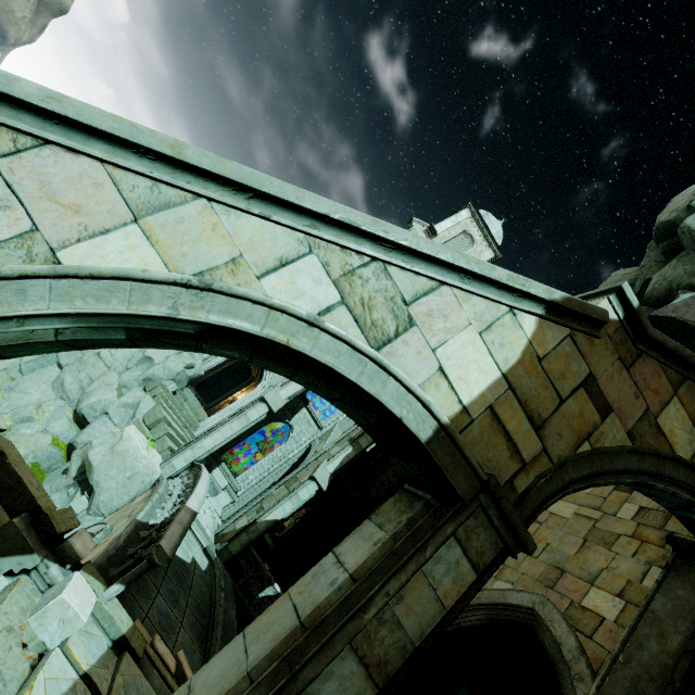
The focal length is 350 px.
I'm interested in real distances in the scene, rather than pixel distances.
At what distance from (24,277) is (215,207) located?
128 cm

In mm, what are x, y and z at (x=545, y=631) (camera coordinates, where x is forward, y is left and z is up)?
(5559, -3170, -4542)

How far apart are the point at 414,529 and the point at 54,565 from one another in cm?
572

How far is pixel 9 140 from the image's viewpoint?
7.42ft

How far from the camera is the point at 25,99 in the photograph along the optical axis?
2.23 meters

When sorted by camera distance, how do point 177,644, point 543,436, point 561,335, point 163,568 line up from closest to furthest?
point 543,436
point 561,335
point 177,644
point 163,568

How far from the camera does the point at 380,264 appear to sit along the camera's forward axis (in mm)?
3082

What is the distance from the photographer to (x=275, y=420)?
21609 mm

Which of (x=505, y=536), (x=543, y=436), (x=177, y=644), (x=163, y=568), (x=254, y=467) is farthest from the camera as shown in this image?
(x=254, y=467)

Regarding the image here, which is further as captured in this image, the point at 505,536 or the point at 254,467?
the point at 254,467

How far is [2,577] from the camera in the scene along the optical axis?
16.0ft

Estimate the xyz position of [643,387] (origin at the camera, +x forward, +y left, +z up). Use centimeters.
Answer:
(405, -345, -46)

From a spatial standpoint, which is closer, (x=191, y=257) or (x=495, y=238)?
(x=191, y=257)

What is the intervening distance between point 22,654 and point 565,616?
7581mm

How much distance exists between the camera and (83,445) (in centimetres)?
1443

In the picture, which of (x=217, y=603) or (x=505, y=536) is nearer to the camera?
(x=505, y=536)

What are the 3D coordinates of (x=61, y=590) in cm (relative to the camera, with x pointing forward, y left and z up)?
(482, 397, -337)

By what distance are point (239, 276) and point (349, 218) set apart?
1029 millimetres

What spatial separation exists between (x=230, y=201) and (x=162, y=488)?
10796mm

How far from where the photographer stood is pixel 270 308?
267 centimetres

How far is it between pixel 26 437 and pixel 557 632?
20136mm

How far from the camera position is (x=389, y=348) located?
2986mm

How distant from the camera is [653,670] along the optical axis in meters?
3.69
